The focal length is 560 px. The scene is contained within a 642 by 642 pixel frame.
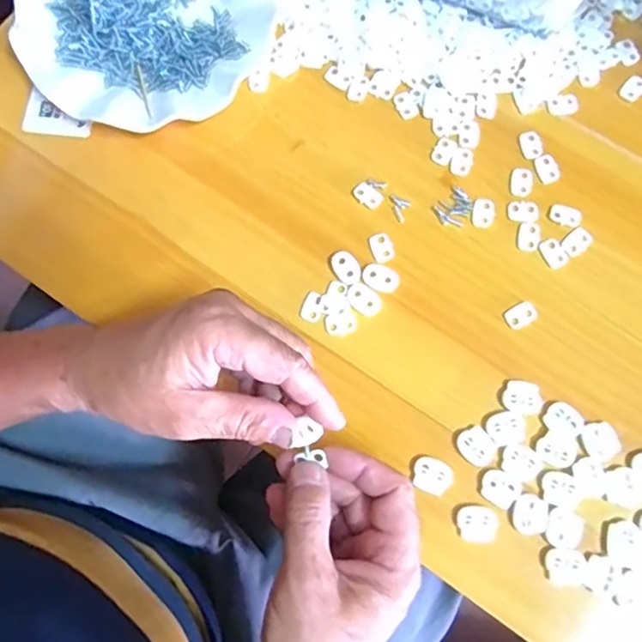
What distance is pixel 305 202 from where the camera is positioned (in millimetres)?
379

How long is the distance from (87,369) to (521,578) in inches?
10.59

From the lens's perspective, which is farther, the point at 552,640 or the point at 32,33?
the point at 32,33

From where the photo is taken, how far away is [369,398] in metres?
0.353

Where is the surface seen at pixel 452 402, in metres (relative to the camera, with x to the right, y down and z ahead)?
(0.082, 0.051, 0.349)

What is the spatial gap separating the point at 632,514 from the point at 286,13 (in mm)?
400

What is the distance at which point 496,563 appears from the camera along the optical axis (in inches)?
12.95

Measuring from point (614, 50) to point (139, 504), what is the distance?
46.2 centimetres

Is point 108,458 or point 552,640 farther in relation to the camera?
point 108,458

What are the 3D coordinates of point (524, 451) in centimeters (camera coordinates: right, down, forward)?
(12.2, 7.9, 33.7)

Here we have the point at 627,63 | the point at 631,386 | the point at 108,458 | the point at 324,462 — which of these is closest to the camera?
the point at 324,462

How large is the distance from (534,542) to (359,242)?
0.693 feet

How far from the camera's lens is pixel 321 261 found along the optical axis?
0.371m

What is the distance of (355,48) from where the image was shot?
1.297ft

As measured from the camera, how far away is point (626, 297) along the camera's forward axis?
35.6 cm

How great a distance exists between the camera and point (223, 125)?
40.3cm

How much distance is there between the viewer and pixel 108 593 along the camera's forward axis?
32.2cm

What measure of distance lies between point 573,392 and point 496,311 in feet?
0.221

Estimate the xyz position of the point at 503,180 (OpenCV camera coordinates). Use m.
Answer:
(0.122, -0.094, 0.375)

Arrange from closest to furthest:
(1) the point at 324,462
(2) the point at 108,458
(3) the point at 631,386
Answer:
(1) the point at 324,462 → (3) the point at 631,386 → (2) the point at 108,458

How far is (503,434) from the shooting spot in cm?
34.0

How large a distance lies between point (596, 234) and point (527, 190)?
0.053 metres
